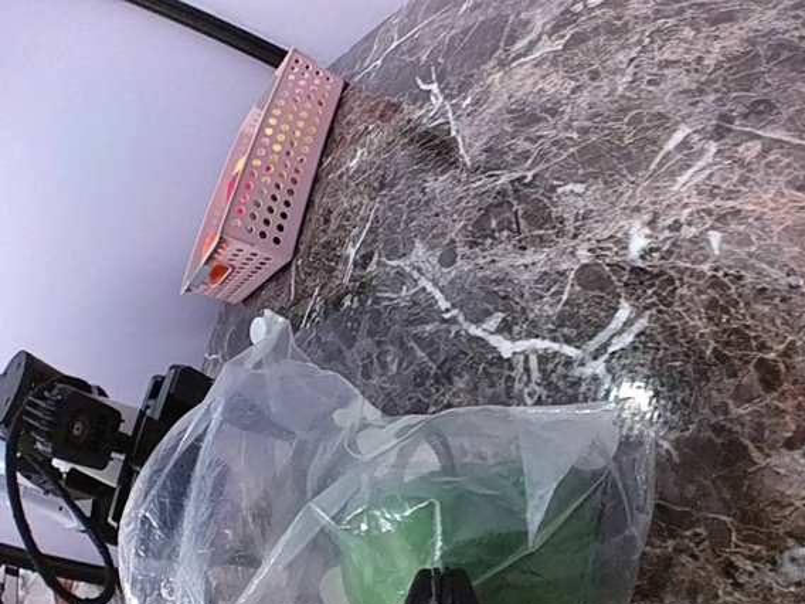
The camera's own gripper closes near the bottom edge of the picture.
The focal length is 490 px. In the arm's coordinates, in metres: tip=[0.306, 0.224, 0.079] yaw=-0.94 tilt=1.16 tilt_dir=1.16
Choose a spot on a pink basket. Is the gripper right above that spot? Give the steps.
Pink basket: at (257, 211)
Spot straight below the gripper: (509, 584)
Error right in the image ≈ -0.298 m
Error up in the image ≈ 0.321 m
Image right, in the arm's axes = (cos(yaw), sin(yaw)) = (cos(-0.94), sin(-0.94)) = (0.590, -0.808)
Image up, in the arm's axes = (-sin(yaw), cos(yaw)) = (0.808, 0.590)
Move = error right × image right + error up × image up = -0.298 × (0.590, -0.808) + 0.321 × (0.808, 0.590) = (0.084, 0.430) m
Target = tip + move = (0.306, 0.224) + (0.084, 0.430) = (0.390, 0.654) m
Distance to move = √(0.084² + 0.430²) = 0.438 m
Lined up (within 0.02 m)? 0.438 ≥ 0.02, so no
